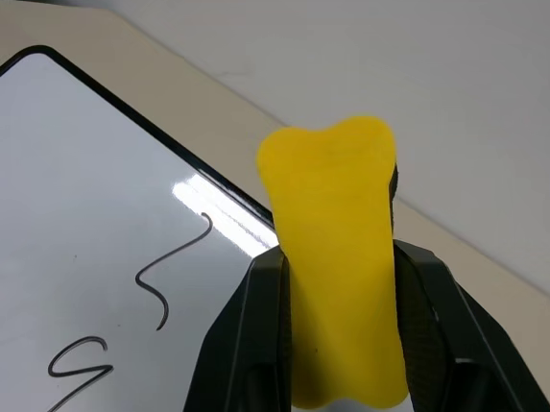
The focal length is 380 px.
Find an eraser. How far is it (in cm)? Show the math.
Pixel: (336, 272)
Opposite edges: (325, 129), (337, 398)
Span in pixels = sqrt((337 - 325)^2 + (398 - 129)^2) = 269 px
Physical span ≈ 6.6 cm
Depth = focal length * physical span / span in pixels = 380 * 6.6 / 269 = 9.3 cm
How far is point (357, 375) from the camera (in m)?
0.09
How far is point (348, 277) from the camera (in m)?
0.09
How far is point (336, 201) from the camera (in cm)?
8.8
